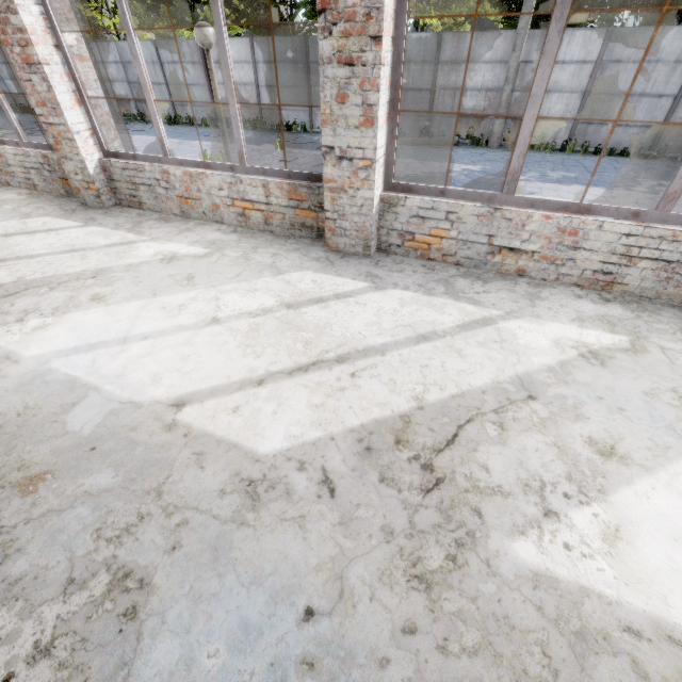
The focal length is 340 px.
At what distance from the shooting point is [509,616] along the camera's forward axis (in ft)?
4.92

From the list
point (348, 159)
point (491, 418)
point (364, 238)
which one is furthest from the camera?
point (364, 238)

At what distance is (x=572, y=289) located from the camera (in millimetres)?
3561

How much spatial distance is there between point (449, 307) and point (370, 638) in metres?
2.63

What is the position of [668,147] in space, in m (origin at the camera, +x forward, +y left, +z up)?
(13.09, -12.58, 7.43)

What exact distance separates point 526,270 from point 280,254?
2.83 m

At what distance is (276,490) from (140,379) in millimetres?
1457

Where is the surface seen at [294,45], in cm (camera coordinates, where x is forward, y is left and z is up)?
(1596, 217, 1384)

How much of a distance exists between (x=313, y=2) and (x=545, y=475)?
84.5ft

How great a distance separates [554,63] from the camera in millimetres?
12953

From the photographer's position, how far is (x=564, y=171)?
11594 millimetres

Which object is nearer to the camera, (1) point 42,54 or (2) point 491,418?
(2) point 491,418

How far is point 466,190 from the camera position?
3.56m

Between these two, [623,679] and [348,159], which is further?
[348,159]

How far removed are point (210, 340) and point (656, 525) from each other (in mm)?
3175

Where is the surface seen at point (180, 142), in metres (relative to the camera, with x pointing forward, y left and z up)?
(15.86, 7.46, 9.24)

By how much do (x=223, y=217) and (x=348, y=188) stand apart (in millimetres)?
2146

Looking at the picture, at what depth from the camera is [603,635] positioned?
1.45 m

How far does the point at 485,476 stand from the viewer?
1993 millimetres

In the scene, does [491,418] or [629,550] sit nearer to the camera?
[629,550]

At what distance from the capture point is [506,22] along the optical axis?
1619cm

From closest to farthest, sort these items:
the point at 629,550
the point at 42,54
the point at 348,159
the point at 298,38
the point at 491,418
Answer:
the point at 629,550 → the point at 491,418 → the point at 348,159 → the point at 42,54 → the point at 298,38

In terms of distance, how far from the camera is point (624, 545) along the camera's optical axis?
1713 mm
